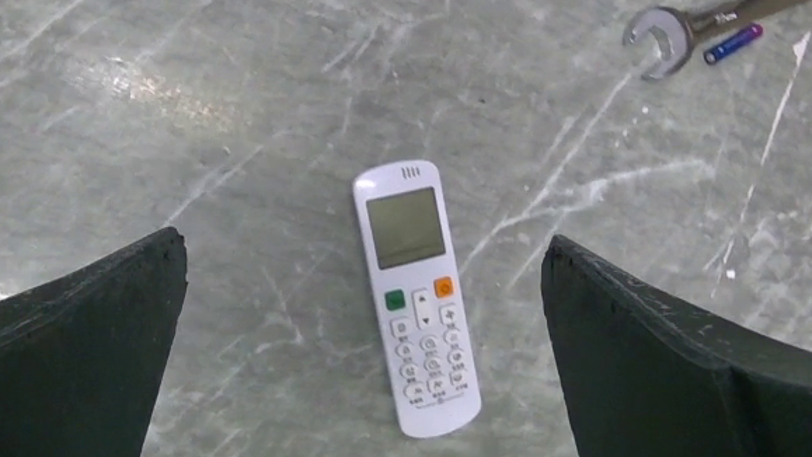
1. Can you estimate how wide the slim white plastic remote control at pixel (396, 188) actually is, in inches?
About 1.8 in, judging by the image.
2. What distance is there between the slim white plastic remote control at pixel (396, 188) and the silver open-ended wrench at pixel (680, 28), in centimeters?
I'd say 21.3 cm.
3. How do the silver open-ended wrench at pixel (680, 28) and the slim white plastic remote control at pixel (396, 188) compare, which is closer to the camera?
Going with the slim white plastic remote control.
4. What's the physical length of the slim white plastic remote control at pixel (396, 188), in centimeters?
It's about 14.6 cm long.
